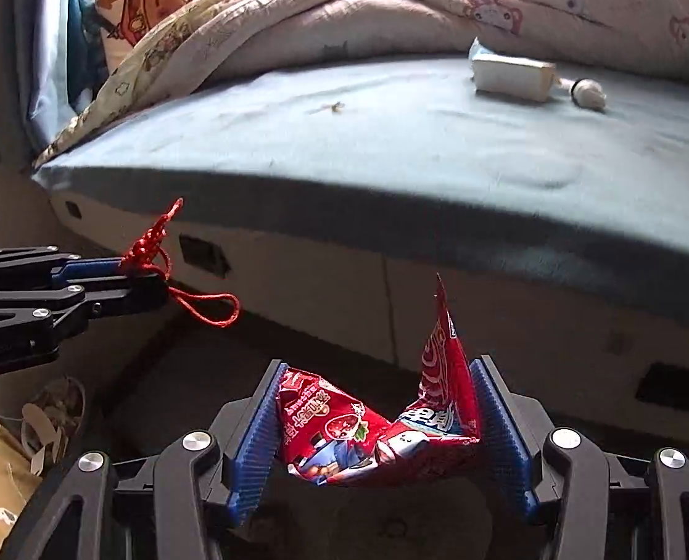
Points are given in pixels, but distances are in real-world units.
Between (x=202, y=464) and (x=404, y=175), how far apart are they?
17.5 cm

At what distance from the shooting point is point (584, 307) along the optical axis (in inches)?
7.47

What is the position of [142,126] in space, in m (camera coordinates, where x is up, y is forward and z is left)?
(0.232, 0.491, 0.316)

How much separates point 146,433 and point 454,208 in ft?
3.754

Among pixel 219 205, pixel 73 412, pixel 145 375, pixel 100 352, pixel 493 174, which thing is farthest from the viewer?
pixel 145 375

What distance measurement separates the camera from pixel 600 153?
19.8cm

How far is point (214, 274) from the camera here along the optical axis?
39.5cm

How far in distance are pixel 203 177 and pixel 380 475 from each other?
250 millimetres

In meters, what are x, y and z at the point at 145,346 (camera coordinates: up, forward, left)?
(-0.226, 1.167, 0.688)

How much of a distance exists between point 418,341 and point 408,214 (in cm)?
13.2

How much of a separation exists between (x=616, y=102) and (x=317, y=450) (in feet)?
1.380

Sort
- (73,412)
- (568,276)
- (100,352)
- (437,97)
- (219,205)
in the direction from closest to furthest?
(568,276) < (219,205) < (437,97) < (73,412) < (100,352)

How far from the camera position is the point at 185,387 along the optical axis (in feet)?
3.597

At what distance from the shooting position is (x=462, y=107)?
29.4 centimetres

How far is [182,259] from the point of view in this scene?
420 mm

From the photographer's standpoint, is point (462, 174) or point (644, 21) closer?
point (462, 174)

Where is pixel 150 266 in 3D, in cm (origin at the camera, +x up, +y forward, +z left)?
(0.6, 16.6, 9.4)

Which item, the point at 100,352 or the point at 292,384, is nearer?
the point at 292,384

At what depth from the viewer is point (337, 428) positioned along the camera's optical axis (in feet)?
0.334

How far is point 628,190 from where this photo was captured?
16.1cm

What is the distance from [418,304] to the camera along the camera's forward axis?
0.865ft

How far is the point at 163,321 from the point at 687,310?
1.359m

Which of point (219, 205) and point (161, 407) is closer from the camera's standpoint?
point (219, 205)
